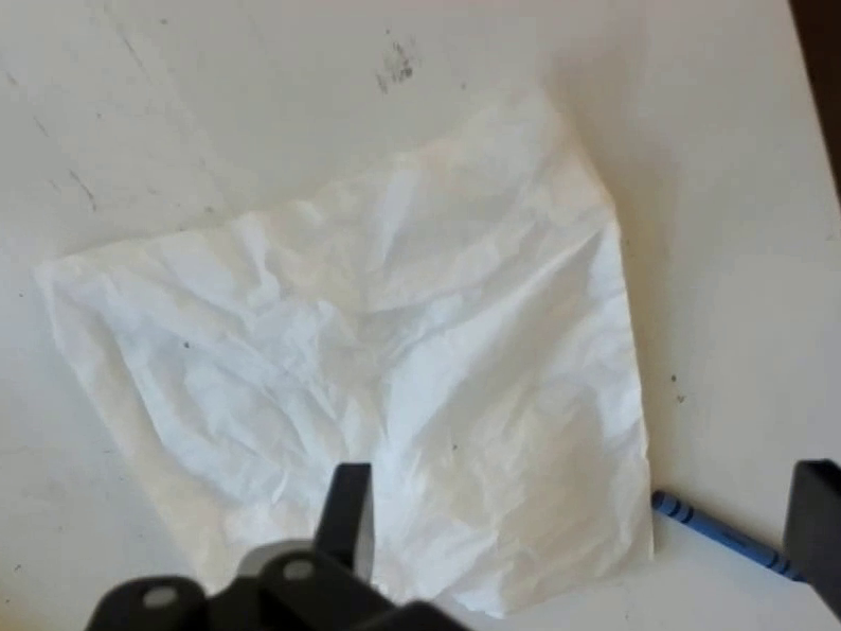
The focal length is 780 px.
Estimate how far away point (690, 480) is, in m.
0.30
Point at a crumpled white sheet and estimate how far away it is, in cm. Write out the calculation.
Location: (392, 370)
Edges: (145, 489), (629, 304)
Apparent size = √((629 - 145)² + (489 - 304)²) = 518 px
Real size ≈ 19.2 cm
Distance = focal length × real size / apparent size = 780 × 19.2 / 518 = 28.9 cm
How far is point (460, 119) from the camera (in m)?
0.24
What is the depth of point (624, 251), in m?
0.26
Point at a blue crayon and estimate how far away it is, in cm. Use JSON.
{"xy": [727, 536], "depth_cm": 30.9}
